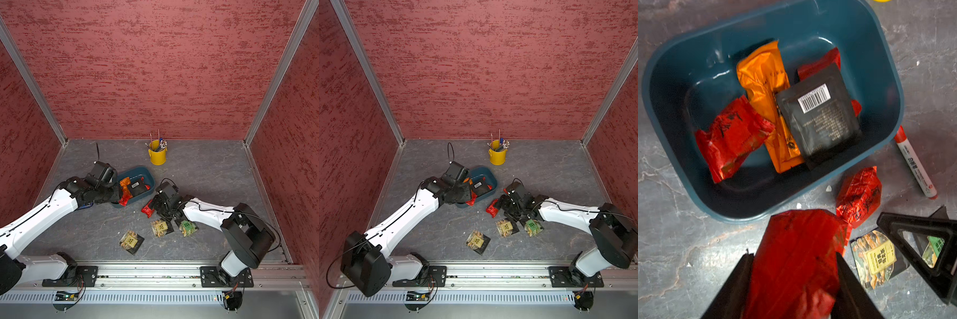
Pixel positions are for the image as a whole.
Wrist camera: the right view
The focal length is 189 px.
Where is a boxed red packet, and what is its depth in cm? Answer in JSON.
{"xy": [733, 138], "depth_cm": 19.0}
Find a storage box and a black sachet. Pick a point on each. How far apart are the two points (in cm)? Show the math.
Storage box: at (814, 22), depth: about 22.5 cm
Black sachet: at (817, 119), depth: about 21.3 cm
Offset across the image: about 11.0 cm
Depth offset = 22.5 - 21.3 = 1.2 cm
Straight-line distance = sqrt(offset across the image^2 + depth offset^2) = sqrt(11.0^2 + 1.2^2) = 11.1 cm
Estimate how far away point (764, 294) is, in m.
0.070
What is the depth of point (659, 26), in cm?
20.9
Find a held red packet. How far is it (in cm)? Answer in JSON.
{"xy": [801, 232], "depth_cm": 8.4}
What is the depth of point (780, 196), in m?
0.190
